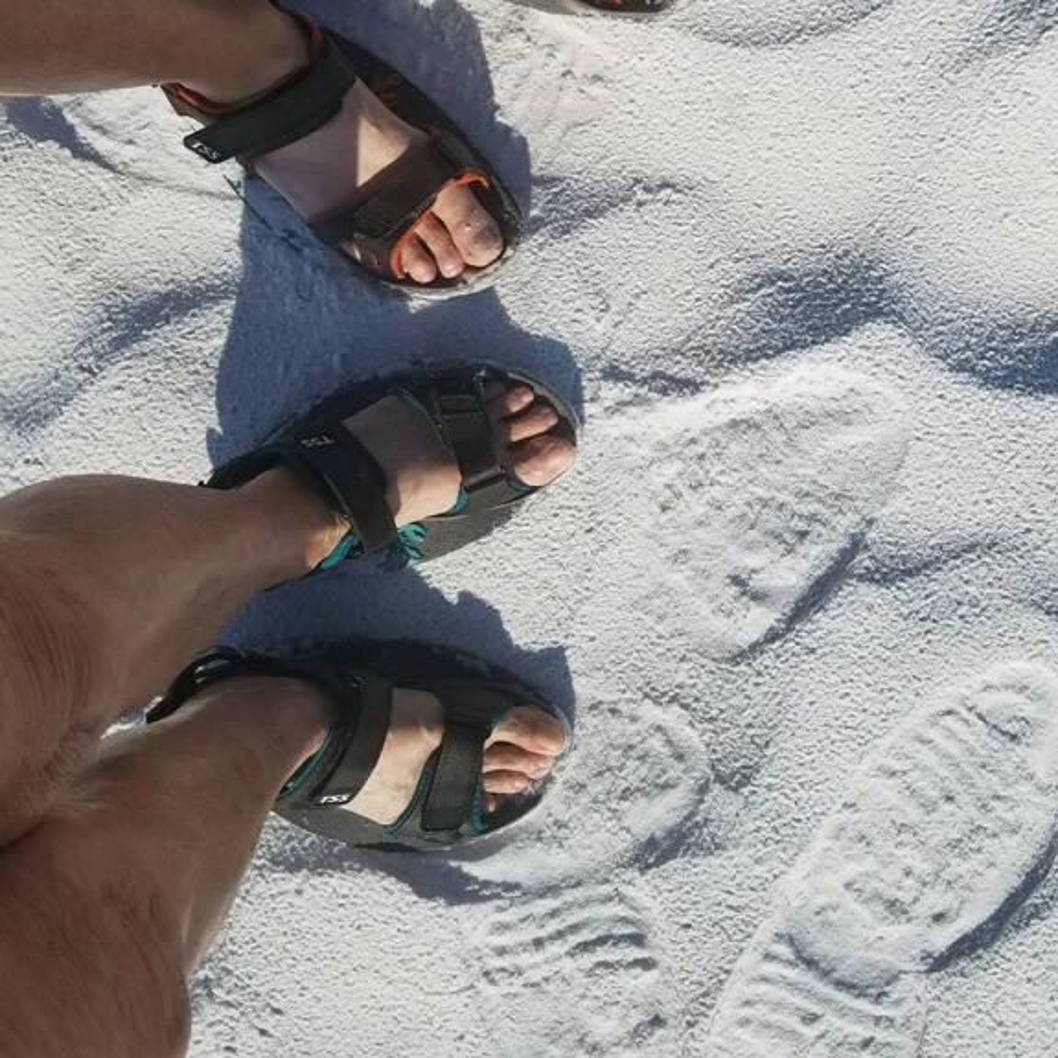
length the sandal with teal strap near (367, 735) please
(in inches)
9.4
